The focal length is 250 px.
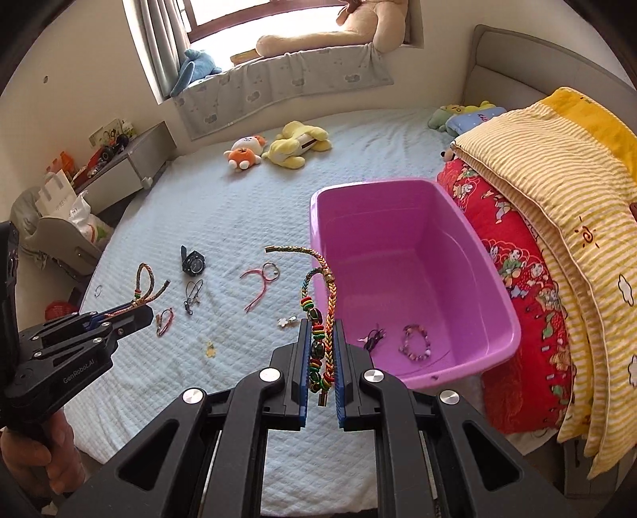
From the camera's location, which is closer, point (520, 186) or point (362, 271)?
point (520, 186)

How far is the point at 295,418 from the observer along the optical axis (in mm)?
65

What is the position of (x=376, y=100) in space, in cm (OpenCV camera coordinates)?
(30.7, -93.5, 106.8)

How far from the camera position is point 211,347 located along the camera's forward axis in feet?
1.55

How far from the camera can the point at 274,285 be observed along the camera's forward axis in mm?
548

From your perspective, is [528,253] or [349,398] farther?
[528,253]

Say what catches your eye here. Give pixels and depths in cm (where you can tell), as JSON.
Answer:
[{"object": "folded red quilt", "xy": [517, 255], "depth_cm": 28.2}, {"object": "beaded bracelet", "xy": [416, 344]}, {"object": "purple tub", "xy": [497, 279], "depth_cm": 27.4}, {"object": "yellow striped blanket", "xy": [557, 167]}, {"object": "grey nightstand", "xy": [131, 159], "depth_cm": 76.4}]

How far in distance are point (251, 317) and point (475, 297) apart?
17.08 inches

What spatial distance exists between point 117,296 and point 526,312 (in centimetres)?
103.3

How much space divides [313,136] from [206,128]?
71.3 cm

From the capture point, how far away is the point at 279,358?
9.3 cm

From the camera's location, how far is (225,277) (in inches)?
22.89

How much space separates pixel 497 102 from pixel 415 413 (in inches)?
52.47

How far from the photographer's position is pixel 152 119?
0.95 m

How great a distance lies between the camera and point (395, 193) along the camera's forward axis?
442 mm

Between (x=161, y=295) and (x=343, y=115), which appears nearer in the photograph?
(x=161, y=295)

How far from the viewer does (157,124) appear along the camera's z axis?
97.4 centimetres

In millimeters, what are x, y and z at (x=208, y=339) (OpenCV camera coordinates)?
(-245, 149, 486)
